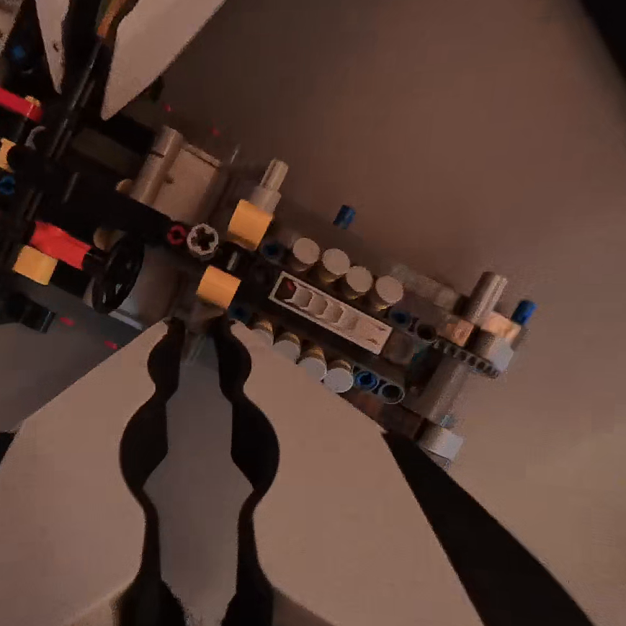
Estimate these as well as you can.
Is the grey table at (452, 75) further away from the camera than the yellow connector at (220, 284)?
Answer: yes
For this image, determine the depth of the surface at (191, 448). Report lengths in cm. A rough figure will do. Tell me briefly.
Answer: Depth: 19 cm.
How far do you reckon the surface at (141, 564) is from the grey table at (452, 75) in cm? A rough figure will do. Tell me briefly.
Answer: ~19 cm
